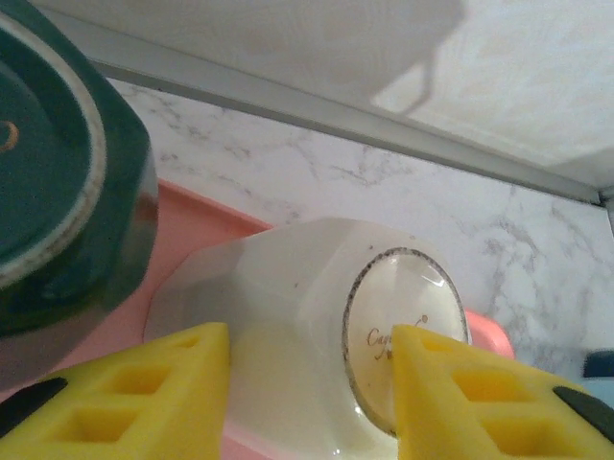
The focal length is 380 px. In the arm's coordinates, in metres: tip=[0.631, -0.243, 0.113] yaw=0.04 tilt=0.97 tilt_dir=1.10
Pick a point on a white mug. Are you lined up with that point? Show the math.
White mug: pixel (289, 316)
Spot straight below the gripper: (309, 345)
Gap right in the picture: about -0.011 m
Gap up in the picture: about 0.006 m
Picture right, in the arm's axes = (cos(yaw), sin(yaw)) = (cos(0.04), sin(0.04)) = (0.999, 0.040)
Picture up, in the arm's axes = (-sin(yaw), cos(yaw)) = (-0.040, 0.999)
Move = gap right * picture right + gap up * picture up = -0.011 * (0.999, 0.040) + 0.006 * (-0.040, 0.999) = (-0.011, 0.006) m
Target = tip + move = (0.631, -0.243) + (-0.011, 0.006) = (0.620, -0.237) m
Distance to move = sqrt((-0.011)^2 + 0.006^2) = 0.013 m
Lined up (within 0.02 m)? 0.013 < 0.02, so yes
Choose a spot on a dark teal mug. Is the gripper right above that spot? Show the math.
Dark teal mug: pixel (58, 172)
Spot straight below the gripper: (309, 345)
Gap right in the picture: about -0.059 m
Gap up in the picture: about 0.025 m
Picture right, in the arm's axes = (cos(yaw), sin(yaw)) = (cos(0.04), sin(0.04)) = (0.999, 0.040)
Picture up, in the arm's axes = (-sin(yaw), cos(yaw)) = (-0.040, 0.999)
Move = gap right * picture right + gap up * picture up = -0.059 * (0.999, 0.040) + 0.025 * (-0.040, 0.999) = (-0.060, 0.023) m
Target = tip + move = (0.631, -0.243) + (-0.060, 0.023) = (0.571, -0.220) m
Distance to move = sqrt((-0.060)^2 + 0.023^2) = 0.064 m
Lined up (within 0.02 m)? 0.064 >= 0.02, so no
